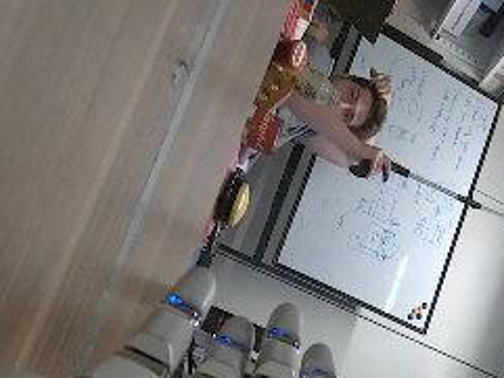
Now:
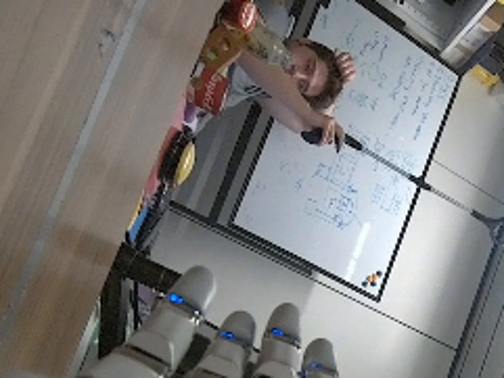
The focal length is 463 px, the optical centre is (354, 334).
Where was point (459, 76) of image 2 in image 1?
[498, 105]
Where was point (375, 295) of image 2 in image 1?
[421, 328]
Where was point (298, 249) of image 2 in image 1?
[341, 284]
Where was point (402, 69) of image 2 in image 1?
[441, 102]
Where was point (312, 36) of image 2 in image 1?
[353, 73]
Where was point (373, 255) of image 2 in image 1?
[417, 287]
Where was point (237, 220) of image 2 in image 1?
[281, 258]
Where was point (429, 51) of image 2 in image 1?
[468, 82]
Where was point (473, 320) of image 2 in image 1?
out of view
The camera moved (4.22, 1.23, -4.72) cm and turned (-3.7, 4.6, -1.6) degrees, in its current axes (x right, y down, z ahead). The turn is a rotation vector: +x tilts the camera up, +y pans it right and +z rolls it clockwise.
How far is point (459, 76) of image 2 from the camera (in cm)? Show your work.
Match in image 1: (498, 105)
Lens distortion: small, but non-square pixels can throw off triangulation
Depth ≈ 243.3 cm
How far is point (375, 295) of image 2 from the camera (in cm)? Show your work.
Match in image 1: (421, 328)
Lens distortion: small
With the camera's turn undone = (421, 328) rotated by (3.7, -4.6, 1.6) degrees = (384, 300)
Disparity in x = 384 - 375 = 9 px, too small to triangulate
Depth ≈ 233.0 cm
